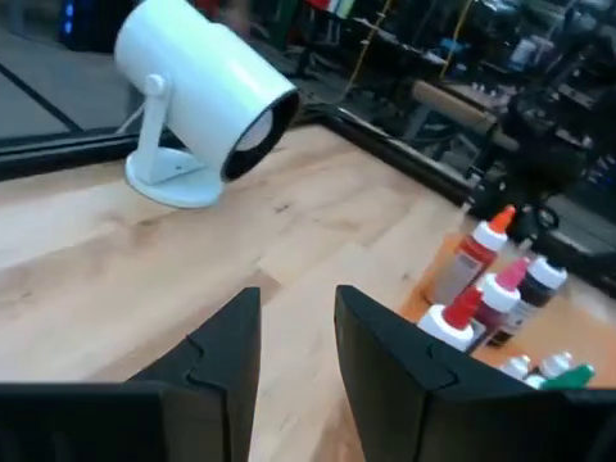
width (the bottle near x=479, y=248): 33 mm
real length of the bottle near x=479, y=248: 118 mm
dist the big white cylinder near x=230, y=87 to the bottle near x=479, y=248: 269 mm
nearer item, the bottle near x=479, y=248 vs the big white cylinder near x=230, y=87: the big white cylinder
